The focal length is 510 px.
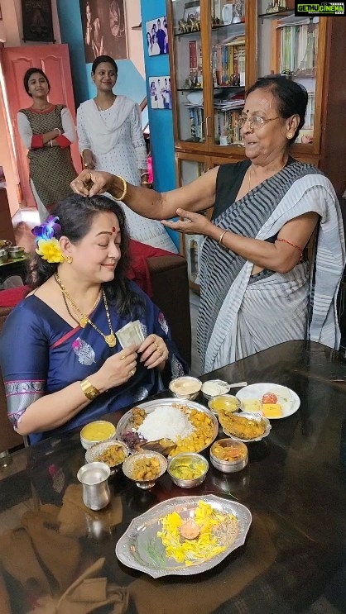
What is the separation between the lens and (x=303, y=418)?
4.16 ft

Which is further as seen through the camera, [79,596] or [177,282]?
[177,282]

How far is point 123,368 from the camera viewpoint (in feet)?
4.45

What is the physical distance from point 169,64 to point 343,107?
1.78 m

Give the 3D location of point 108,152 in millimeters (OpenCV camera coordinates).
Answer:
(-531, -1281, 4195)

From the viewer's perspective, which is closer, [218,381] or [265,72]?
[218,381]

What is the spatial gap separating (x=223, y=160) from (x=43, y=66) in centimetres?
382

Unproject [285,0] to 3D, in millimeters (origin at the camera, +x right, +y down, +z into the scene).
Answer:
(604, -1642, 2711)

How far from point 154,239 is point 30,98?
363 cm

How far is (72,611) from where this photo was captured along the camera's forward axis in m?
0.80

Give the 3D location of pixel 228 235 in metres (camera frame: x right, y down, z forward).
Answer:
(0.18, -0.24, 1.68)

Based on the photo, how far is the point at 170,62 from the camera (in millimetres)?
3779

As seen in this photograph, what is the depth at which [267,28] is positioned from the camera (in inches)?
114

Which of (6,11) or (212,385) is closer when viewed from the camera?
(212,385)

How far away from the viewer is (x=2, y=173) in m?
5.78

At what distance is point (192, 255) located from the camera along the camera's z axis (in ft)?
13.6

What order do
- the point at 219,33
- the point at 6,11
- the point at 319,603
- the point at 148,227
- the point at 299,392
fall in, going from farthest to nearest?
the point at 6,11
the point at 148,227
the point at 219,33
the point at 299,392
the point at 319,603

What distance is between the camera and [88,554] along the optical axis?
0.90 m

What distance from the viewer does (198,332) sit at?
2.04 metres

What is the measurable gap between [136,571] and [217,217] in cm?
130

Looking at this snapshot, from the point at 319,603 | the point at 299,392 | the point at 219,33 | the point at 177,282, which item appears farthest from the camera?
the point at 219,33

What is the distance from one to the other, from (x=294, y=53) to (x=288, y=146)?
1.33 metres

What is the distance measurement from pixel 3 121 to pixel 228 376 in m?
6.21
